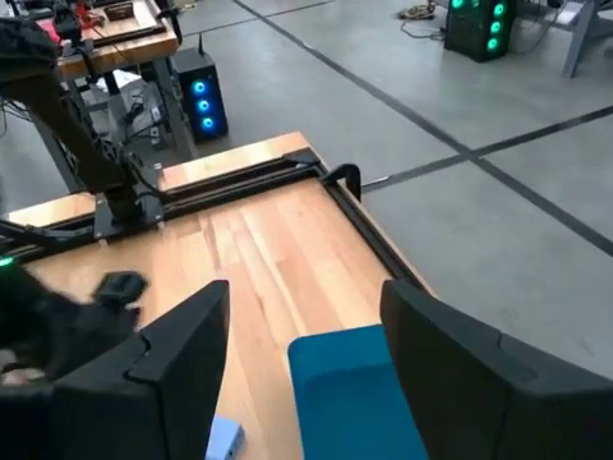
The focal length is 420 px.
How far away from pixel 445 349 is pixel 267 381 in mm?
462

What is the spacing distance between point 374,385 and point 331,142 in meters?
2.206

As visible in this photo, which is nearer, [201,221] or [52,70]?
[52,70]

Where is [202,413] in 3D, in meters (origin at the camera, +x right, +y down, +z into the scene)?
(-0.020, 0.036, 0.079)

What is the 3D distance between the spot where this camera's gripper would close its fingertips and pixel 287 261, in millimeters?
547

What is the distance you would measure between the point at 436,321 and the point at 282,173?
2.469 ft

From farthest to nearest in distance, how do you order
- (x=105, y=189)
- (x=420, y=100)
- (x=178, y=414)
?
(x=420, y=100)
(x=105, y=189)
(x=178, y=414)

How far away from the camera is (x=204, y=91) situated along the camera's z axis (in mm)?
2494

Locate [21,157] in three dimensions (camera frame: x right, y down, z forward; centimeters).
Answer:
(-196.7, -49.8, 268.8)

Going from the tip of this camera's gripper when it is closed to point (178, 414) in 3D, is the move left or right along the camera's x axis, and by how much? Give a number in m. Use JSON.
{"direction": "left", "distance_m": 0.022}

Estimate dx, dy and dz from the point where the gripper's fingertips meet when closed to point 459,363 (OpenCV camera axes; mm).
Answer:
(25, 5, -36)

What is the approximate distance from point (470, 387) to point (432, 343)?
13mm

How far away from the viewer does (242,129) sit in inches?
110.26

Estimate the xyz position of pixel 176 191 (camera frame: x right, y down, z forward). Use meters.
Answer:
(-0.255, -0.077, 0.796)

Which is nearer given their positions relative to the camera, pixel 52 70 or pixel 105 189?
pixel 52 70

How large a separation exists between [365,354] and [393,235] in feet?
4.787

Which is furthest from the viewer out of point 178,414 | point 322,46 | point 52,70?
point 322,46

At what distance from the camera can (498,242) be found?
6.067 ft

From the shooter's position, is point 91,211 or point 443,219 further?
point 443,219

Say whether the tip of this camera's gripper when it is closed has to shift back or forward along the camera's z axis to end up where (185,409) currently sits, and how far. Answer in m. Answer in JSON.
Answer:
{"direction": "back", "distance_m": 0.041}

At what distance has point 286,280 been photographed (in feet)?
2.049

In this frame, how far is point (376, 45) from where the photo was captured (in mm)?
3798

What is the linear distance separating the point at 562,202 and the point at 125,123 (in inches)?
96.89

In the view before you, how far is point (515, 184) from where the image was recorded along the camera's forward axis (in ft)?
7.004

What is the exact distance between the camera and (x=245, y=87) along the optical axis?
334.7cm

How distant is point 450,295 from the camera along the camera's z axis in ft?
5.399

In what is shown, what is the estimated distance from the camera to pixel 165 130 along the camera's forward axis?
2497 mm
